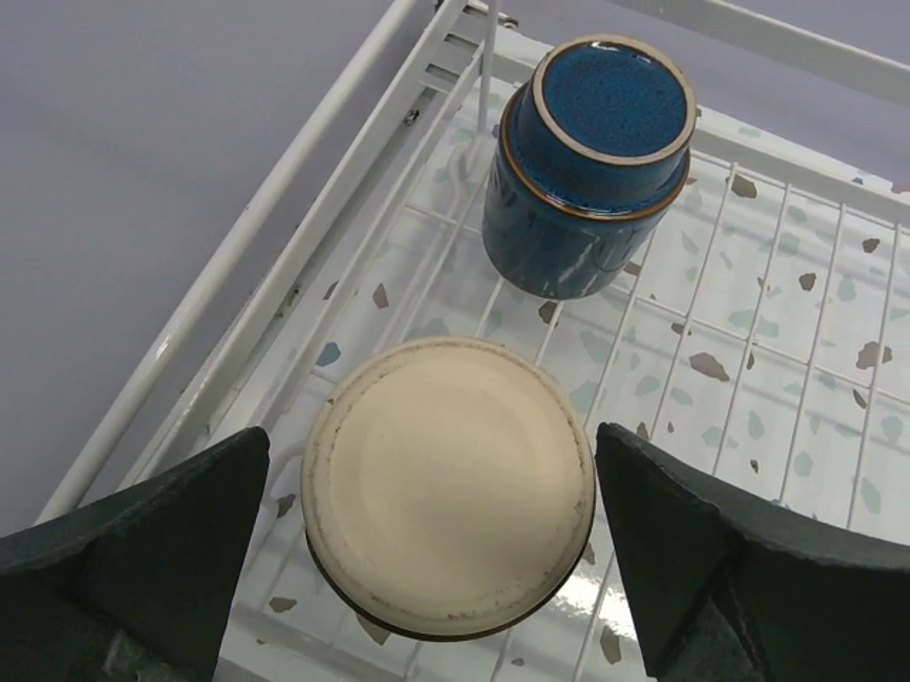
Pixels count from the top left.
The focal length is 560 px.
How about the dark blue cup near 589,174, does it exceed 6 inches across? no
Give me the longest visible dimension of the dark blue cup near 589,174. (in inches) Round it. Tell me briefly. 4 inches.
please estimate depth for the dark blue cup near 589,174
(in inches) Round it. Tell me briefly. It's 6 inches away.
